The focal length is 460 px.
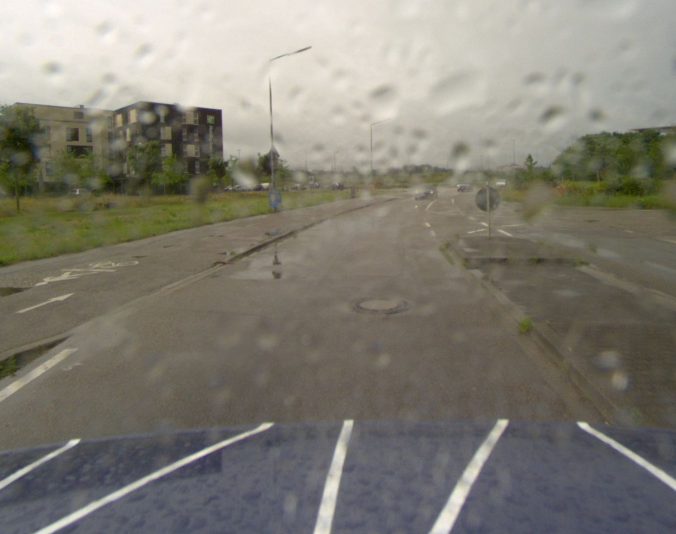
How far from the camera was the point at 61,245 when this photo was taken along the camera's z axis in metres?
12.3

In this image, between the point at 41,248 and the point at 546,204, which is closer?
the point at 41,248

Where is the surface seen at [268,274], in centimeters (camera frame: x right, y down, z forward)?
(-128, 10, 872)

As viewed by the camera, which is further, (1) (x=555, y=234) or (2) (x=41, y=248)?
(1) (x=555, y=234)

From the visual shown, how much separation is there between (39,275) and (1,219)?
67.6ft

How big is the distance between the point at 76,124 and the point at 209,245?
8109 centimetres

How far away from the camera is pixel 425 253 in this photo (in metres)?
10.7

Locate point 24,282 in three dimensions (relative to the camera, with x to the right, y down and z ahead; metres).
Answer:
(-5.33, 0.22, 8.08)

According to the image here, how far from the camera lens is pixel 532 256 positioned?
9289 millimetres

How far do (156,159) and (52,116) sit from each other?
55.9 metres

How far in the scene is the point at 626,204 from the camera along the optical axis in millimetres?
26925

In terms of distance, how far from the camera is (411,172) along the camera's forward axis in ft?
249

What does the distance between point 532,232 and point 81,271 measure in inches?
495

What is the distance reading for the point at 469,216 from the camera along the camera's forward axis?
21.9 metres

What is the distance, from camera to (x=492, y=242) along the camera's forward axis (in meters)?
11.4

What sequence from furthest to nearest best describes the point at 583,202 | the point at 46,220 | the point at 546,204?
the point at 546,204, the point at 583,202, the point at 46,220

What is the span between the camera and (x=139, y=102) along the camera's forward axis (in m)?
76.2

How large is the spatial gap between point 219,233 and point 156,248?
326cm

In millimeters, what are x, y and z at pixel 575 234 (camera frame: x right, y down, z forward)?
(7339, -1033, 13884)

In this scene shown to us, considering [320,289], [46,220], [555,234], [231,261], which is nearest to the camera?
[320,289]

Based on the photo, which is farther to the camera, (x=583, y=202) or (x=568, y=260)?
(x=583, y=202)

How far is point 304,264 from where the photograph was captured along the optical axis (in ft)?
31.5

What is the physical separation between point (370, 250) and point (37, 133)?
79.0 feet
